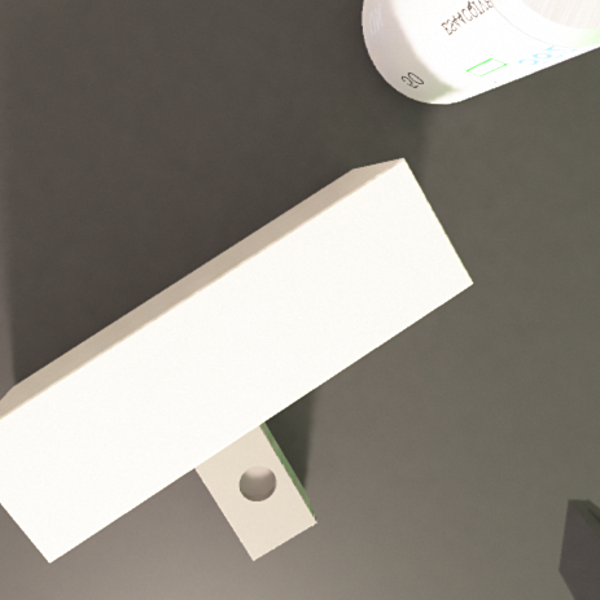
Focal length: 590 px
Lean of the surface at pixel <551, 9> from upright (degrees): 90°
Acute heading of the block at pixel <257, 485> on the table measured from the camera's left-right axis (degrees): 62°
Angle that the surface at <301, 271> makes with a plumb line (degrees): 90°
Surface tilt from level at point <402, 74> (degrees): 90°
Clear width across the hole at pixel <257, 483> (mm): 17 mm
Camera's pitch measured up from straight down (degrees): 14°
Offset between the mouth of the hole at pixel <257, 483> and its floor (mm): 5 mm
